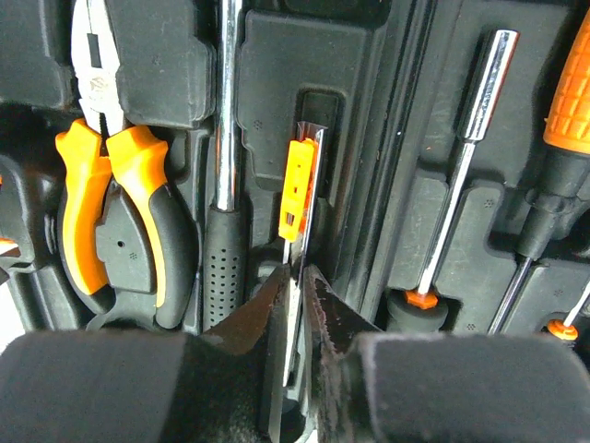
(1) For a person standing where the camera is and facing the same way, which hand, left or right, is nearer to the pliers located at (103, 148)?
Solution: left
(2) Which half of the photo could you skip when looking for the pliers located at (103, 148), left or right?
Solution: right
